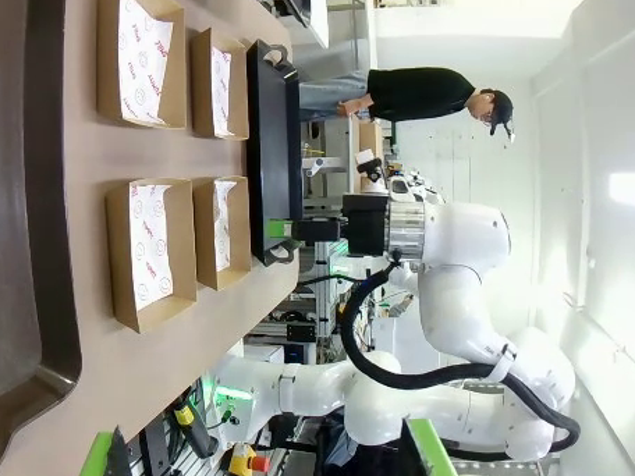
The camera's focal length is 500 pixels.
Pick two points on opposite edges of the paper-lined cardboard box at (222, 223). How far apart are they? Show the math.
Physical span ~ 15.4 cm
Endpoints: (220, 177), (225, 287)
Span in pixels = sqrt((225 - 220)**2 + (287 - 177)**2) = 110 px
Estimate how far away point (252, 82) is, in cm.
79.2
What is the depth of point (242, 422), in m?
1.078
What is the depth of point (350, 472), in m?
3.672
